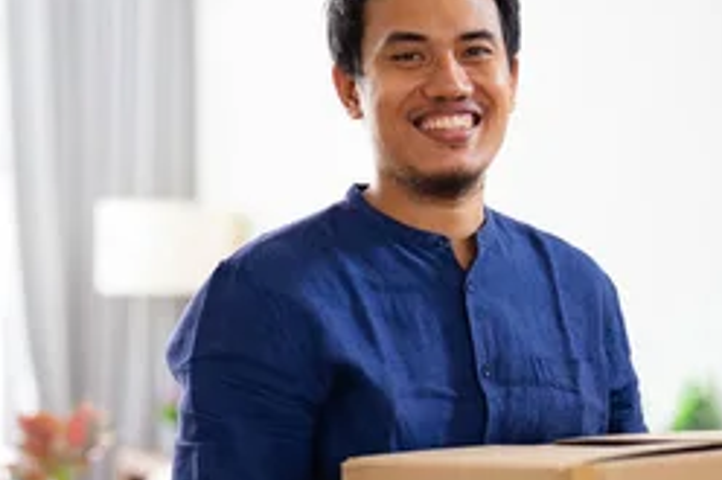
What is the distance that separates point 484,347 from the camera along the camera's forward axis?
1.72 meters

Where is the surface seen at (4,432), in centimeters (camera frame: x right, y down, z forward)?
(-110, 59, 625)

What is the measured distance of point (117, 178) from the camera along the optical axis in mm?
6488

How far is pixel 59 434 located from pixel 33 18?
2850mm

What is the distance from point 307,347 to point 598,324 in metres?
0.32

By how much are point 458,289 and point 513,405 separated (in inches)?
4.4

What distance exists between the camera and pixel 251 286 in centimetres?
168

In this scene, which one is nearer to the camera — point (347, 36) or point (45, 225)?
point (347, 36)

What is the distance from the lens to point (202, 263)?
5.70m

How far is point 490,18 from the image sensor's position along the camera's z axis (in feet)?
5.80

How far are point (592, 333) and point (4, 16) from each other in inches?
185

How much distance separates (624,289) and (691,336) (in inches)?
10.2

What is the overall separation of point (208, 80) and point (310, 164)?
1.12 m

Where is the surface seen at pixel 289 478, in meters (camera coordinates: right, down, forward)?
(-0.06, 0.20, 1.67)

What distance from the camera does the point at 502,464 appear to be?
1.43 metres

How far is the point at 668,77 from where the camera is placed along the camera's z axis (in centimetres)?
372

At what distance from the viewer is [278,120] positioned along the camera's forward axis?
5.74 metres

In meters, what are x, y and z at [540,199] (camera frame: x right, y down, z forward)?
(0.37, -0.08, 4.23)

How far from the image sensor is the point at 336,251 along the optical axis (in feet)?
5.65
